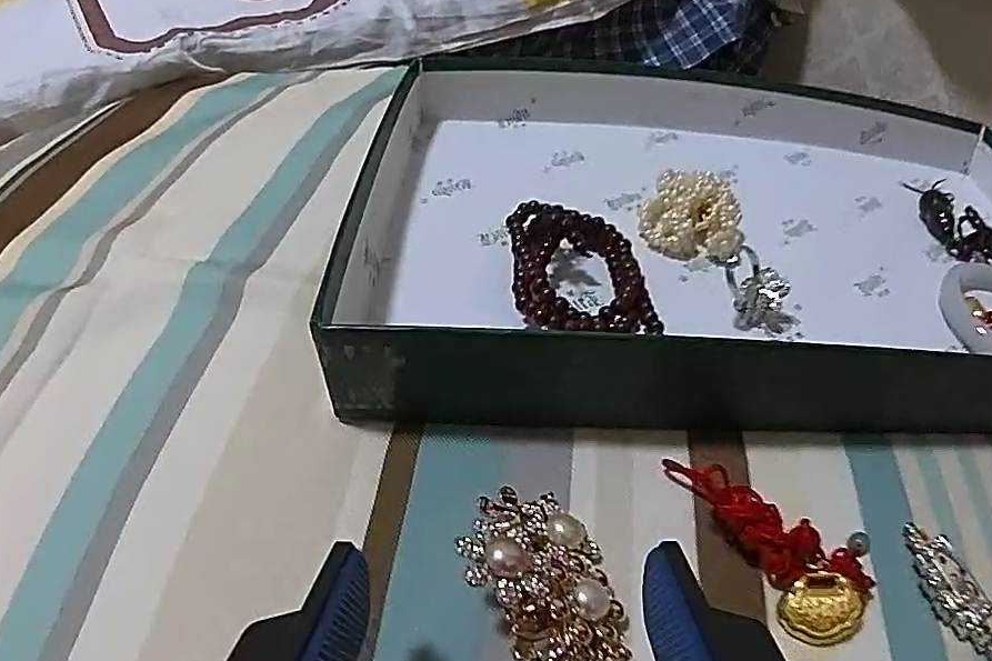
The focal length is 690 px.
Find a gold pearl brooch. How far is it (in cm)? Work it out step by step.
Pixel: (559, 608)
Edge pixels: (502, 623), (610, 584)
Size in the image = √((610 - 502)² + (623 - 584)²) = 115 px
Actual size ≈ 2.5 cm
Distance = focal length × actual size / size in the image = 690 × 2.5 / 115 = 15.0 cm
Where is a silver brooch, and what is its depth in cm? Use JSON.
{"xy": [950, 591], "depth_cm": 14.6}
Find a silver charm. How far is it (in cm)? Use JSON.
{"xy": [759, 299], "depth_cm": 22.3}
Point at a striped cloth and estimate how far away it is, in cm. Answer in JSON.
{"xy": [9, 452], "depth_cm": 17.2}
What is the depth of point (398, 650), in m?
0.141
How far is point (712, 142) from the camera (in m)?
0.321
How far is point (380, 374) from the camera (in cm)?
17.3
